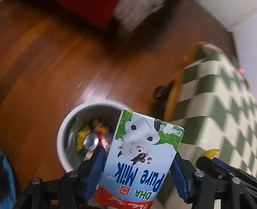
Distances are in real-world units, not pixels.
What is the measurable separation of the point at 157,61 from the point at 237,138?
0.663 metres

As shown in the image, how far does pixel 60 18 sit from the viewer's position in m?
0.674

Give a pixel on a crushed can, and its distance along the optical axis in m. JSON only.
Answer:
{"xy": [90, 141], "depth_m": 0.438}

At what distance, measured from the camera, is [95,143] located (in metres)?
0.442

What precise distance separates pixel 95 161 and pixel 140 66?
2.399 feet

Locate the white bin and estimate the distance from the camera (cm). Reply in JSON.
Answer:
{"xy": [63, 130], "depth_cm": 30.2}

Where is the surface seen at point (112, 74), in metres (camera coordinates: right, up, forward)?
(-0.084, 0.161, 0.690)

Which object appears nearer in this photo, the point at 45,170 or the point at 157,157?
the point at 157,157

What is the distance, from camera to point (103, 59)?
69.5 cm

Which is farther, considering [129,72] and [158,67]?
[158,67]

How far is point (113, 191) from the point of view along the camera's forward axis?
3.54 inches

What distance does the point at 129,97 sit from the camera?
0.687 metres

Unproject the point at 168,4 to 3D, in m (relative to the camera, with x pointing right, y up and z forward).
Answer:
(0.421, 1.141, 1.135)

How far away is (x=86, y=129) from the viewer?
0.471 m

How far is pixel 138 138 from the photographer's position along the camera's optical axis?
9.4 cm

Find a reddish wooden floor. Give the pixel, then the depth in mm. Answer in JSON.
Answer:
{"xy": [33, 70], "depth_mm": 552}

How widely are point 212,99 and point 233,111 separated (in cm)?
11.9

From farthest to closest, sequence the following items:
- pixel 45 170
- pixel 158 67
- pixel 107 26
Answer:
pixel 158 67 → pixel 107 26 → pixel 45 170

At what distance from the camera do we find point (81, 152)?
44.8cm

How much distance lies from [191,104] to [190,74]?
0.141 metres
